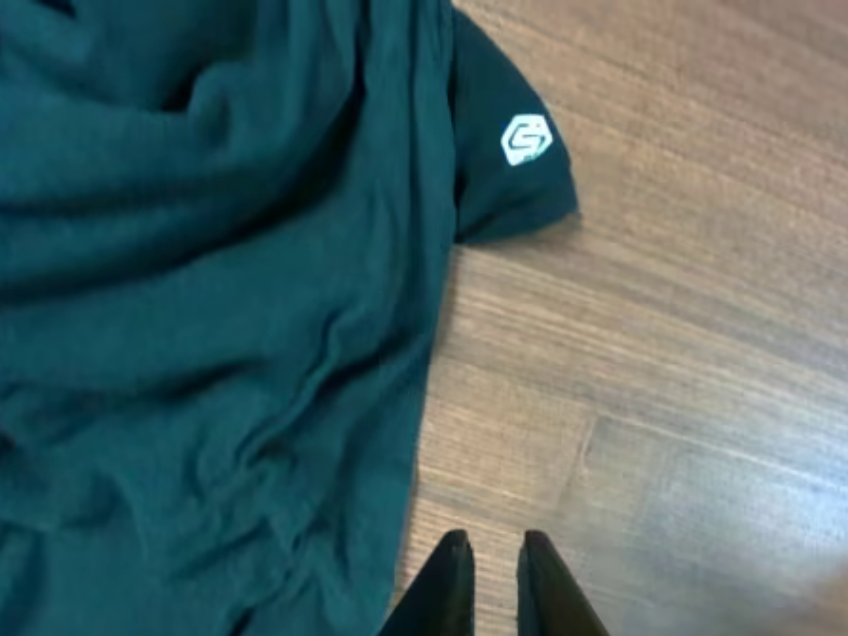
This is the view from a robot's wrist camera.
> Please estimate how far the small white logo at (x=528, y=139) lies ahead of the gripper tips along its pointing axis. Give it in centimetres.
Roughly 15.8 cm
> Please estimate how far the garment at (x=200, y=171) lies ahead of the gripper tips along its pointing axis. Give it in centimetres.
Roughly 7.7 cm
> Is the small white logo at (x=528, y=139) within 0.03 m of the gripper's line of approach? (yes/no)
No
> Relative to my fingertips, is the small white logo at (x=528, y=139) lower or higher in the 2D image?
Higher
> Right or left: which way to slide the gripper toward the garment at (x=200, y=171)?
Left
